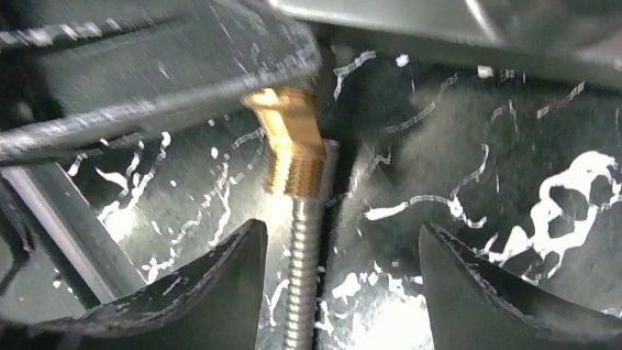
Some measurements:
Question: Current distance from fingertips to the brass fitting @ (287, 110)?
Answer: 47mm

